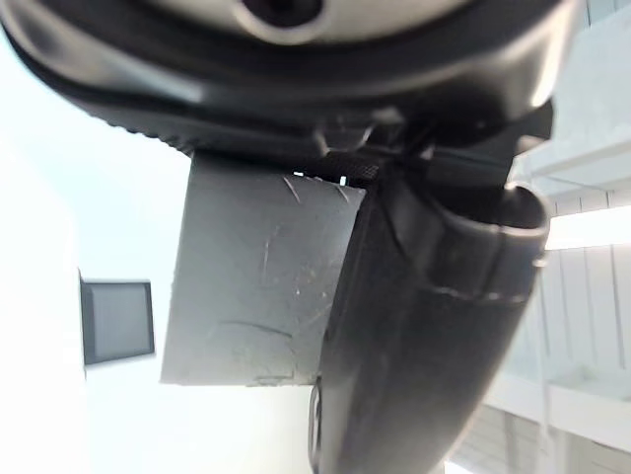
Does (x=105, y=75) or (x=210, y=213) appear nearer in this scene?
(x=105, y=75)

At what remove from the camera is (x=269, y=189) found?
81 millimetres

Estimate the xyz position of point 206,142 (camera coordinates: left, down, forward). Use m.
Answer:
(0.026, -0.023, 0.065)

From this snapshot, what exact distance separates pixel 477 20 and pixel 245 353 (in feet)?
0.275

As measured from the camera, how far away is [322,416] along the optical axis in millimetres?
80

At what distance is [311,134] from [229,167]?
0.031 meters

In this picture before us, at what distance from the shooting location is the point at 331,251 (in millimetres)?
84

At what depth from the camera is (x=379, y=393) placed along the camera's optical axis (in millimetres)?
62

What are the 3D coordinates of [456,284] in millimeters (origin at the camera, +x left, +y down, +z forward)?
(-23, 6, 53)

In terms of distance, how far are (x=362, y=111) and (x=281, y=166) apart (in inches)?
1.36

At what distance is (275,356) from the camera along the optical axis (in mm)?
83

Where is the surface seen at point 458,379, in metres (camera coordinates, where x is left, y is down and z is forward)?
(-0.027, 0.026, 0.060)

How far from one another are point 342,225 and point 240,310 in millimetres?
37

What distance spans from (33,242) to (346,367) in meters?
0.657

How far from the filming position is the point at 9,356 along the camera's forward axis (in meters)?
0.384

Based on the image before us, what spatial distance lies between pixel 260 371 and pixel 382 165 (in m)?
0.063

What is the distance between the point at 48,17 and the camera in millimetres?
40

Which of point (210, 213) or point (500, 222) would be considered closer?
point (500, 222)

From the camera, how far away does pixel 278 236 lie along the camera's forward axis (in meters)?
0.081

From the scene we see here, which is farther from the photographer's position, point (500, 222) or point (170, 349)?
point (170, 349)

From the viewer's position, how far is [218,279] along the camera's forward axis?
0.256ft
